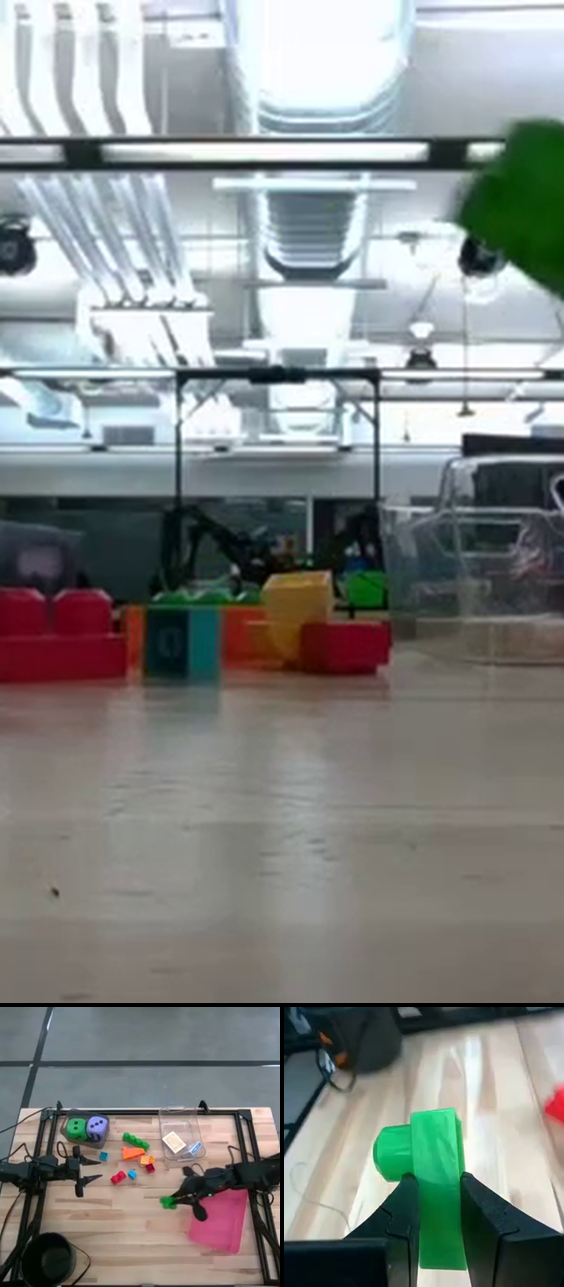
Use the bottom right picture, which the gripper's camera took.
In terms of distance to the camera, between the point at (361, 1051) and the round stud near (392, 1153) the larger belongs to the point at (361, 1051).
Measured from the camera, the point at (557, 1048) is 43.3 cm away.
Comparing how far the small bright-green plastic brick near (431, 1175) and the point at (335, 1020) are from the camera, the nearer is the small bright-green plastic brick near (431, 1175).
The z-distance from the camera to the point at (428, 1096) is 41.3 cm.
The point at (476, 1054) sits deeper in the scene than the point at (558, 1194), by 20.2 cm.
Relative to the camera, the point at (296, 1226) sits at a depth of 30.0 cm.
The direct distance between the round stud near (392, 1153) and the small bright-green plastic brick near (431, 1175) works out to 2.4 cm.
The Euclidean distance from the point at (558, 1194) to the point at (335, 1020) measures 39.6 cm.
